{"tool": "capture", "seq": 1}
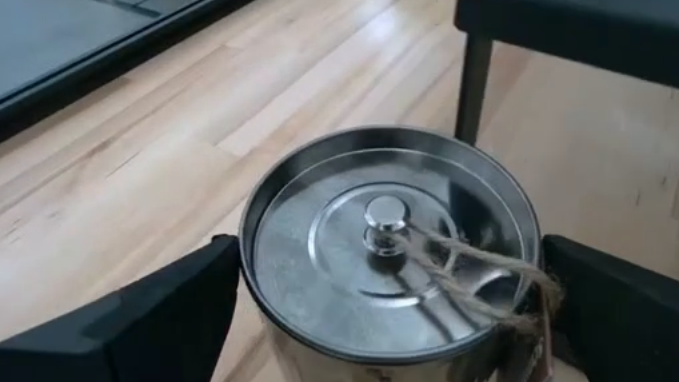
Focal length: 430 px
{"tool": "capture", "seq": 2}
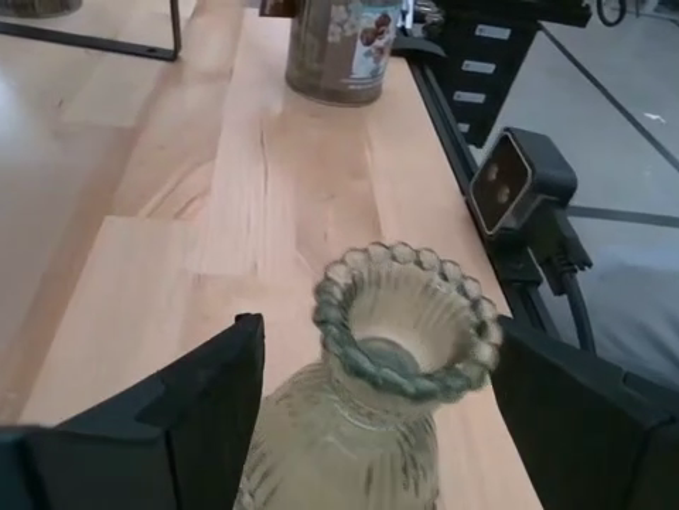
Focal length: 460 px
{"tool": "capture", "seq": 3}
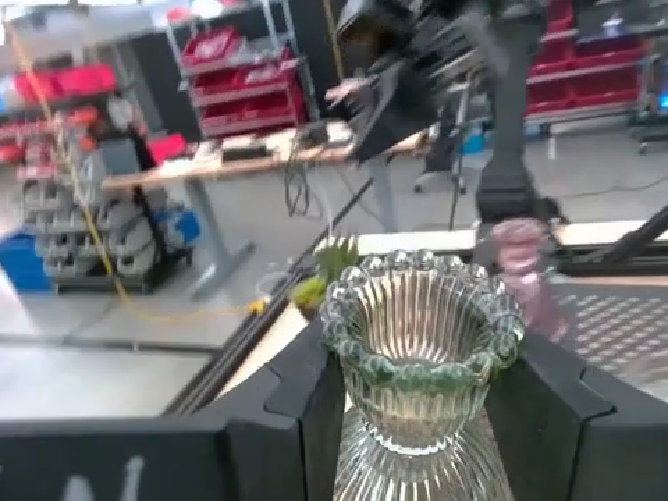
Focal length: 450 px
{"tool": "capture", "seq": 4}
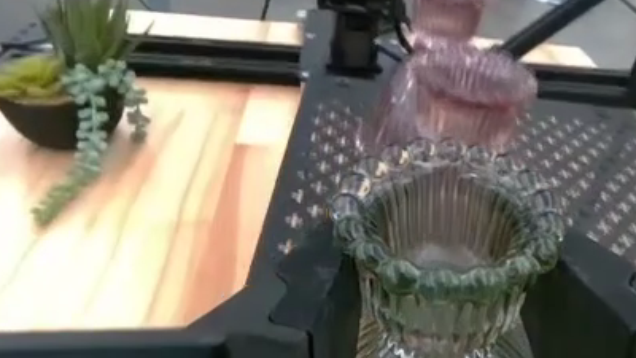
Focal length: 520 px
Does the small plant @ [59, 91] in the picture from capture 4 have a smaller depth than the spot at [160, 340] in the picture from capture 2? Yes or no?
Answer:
No
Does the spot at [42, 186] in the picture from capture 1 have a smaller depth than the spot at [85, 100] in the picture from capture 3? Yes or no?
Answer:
Yes
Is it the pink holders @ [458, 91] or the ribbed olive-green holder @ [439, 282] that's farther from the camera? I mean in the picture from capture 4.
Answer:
The pink holders
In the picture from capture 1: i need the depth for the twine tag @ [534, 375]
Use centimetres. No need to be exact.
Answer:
Around 9 centimetres
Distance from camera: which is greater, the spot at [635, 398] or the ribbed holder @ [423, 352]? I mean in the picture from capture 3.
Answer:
The ribbed holder @ [423, 352]
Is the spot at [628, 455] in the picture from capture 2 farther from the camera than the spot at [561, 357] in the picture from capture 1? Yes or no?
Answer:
No
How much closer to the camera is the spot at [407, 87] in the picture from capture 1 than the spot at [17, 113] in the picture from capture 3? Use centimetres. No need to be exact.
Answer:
251 centimetres
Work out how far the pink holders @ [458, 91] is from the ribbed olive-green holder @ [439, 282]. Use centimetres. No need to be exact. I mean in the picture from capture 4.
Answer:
Around 9 centimetres
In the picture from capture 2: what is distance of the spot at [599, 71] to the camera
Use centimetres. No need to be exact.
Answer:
Around 280 centimetres
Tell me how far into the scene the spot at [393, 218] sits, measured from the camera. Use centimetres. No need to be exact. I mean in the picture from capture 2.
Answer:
Around 26 centimetres
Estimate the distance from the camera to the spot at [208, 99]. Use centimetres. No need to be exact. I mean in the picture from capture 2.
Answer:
Around 31 centimetres
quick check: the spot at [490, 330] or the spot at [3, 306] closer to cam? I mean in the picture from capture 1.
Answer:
The spot at [490, 330]
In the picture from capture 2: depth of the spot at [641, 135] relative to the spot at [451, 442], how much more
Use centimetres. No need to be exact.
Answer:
Around 210 centimetres
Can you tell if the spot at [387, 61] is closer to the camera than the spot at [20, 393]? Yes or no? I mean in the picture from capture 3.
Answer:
Yes
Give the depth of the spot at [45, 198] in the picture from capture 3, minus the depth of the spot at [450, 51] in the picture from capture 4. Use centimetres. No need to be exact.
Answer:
281 centimetres
